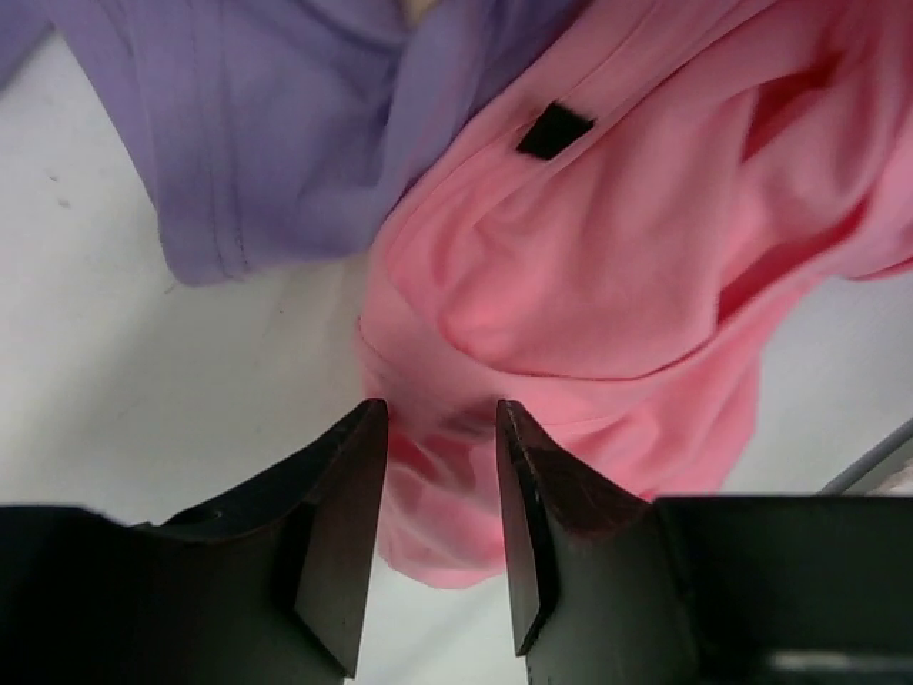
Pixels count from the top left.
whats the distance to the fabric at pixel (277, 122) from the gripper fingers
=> It measures 85 mm.
